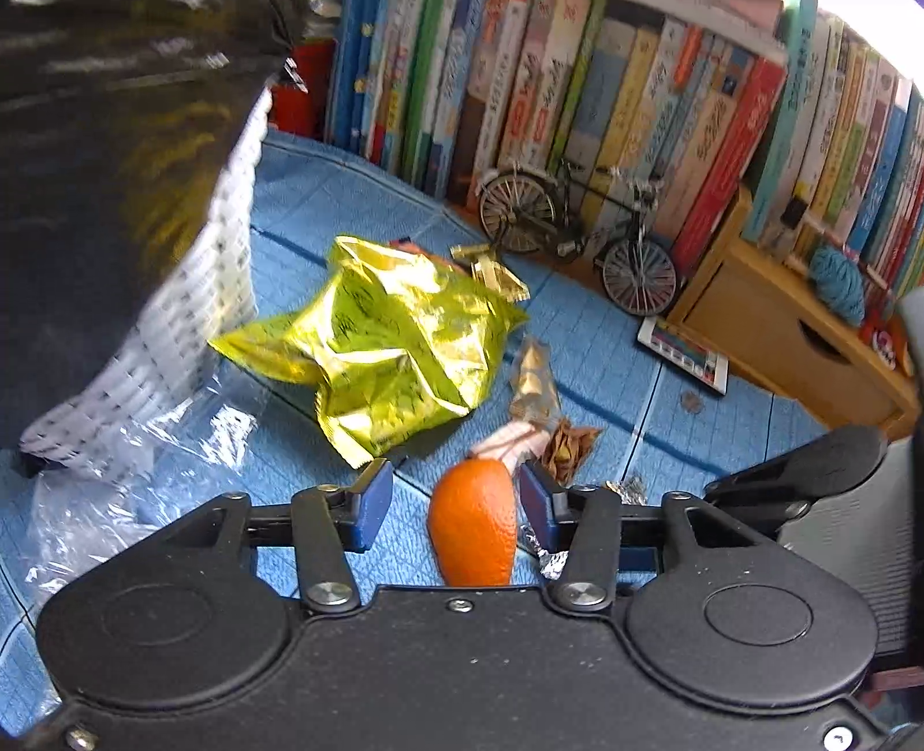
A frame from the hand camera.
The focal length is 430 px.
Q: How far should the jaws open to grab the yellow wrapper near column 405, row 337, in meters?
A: 0.098
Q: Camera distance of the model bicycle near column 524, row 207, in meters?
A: 0.318
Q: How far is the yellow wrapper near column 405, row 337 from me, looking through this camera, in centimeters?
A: 23.4
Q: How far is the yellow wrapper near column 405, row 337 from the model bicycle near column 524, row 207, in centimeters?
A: 15.8
